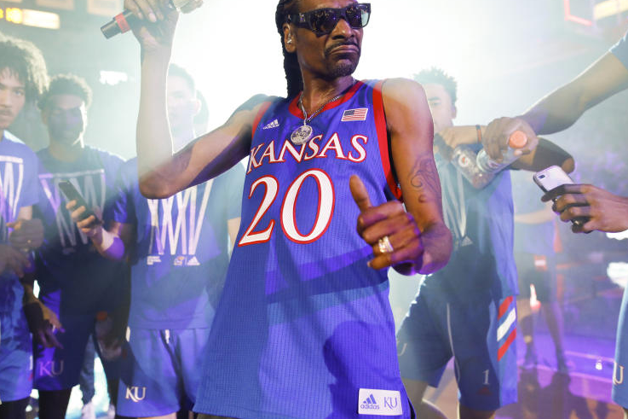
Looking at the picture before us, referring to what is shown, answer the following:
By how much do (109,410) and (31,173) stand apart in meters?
2.36

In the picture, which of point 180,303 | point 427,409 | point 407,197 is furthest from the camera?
point 427,409

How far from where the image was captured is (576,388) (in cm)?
500

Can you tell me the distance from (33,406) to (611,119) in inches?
337

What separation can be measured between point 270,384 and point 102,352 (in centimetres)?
260

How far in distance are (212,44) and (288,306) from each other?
4.53 meters

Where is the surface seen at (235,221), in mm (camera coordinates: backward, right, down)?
(-3080, -498, 75)

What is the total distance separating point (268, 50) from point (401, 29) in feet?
5.22

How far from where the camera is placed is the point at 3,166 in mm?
3169

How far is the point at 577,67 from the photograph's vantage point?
7.41 meters

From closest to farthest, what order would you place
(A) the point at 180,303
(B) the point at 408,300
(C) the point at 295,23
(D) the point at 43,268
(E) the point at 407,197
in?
1. (E) the point at 407,197
2. (C) the point at 295,23
3. (A) the point at 180,303
4. (D) the point at 43,268
5. (B) the point at 408,300

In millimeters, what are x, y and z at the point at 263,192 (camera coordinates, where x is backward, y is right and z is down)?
(-1449, -151, -51)

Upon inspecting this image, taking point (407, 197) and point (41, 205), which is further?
point (41, 205)

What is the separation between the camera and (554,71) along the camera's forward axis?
7.32 metres

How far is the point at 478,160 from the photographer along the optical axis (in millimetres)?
3036

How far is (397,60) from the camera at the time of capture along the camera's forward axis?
5.33 metres

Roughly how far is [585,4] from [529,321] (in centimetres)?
376

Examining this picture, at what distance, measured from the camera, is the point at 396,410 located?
47.5 inches

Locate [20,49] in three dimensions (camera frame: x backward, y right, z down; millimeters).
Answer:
(-3381, -2113, -1144)

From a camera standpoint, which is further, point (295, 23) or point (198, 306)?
point (198, 306)

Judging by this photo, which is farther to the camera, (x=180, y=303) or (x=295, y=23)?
(x=180, y=303)

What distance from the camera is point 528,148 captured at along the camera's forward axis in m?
2.19

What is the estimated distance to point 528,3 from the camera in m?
6.15
